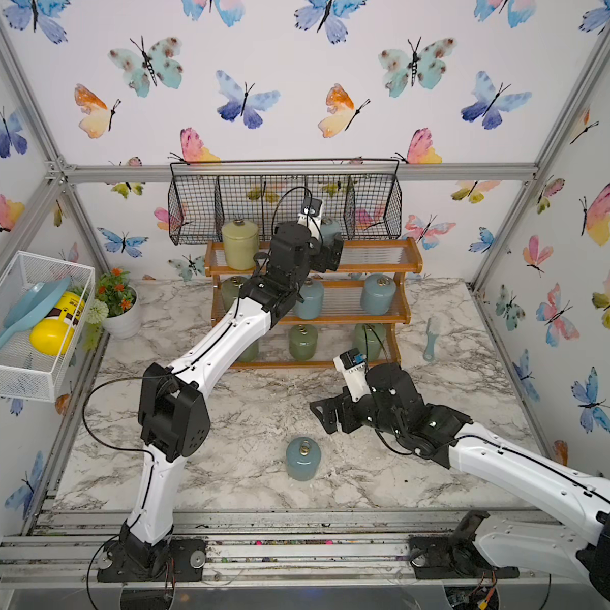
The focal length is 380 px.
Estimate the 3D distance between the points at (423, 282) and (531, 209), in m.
0.351
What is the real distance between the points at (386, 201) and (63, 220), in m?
0.846
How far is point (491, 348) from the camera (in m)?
1.084
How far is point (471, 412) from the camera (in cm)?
96.7
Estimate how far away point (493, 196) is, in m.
1.023
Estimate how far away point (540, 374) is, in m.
1.022
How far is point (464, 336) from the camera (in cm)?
111.5
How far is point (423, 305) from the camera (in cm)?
119.2
